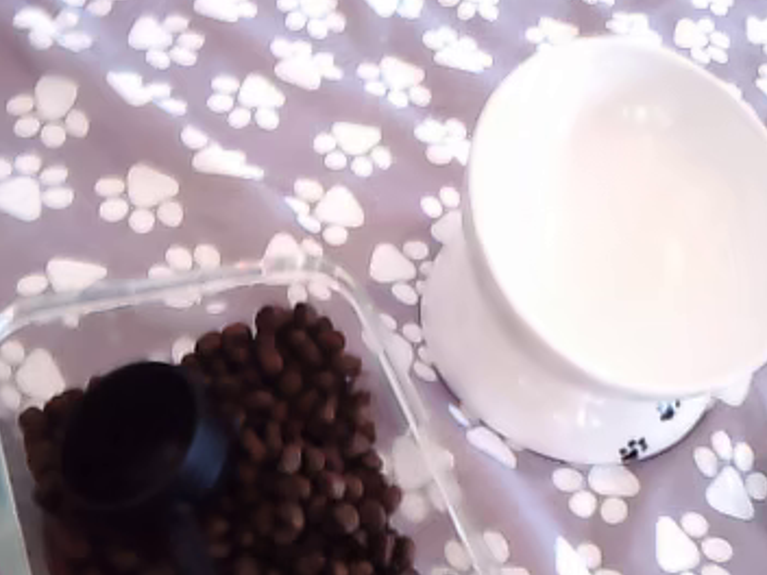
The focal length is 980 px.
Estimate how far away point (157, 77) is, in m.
0.42
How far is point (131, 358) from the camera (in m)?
0.34
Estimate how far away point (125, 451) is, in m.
0.28
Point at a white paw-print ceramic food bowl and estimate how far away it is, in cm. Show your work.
Position in the image: (619, 279)
Edges: (562, 459), (687, 62)
Size in pixels = sqrt((687 - 562)^2 + (459 - 62)^2) = 416 px
Real size ≈ 15.2 cm
Distance from the camera = focal length * real size / size in pixels = 980 * 15.2 / 416 = 35.8 cm
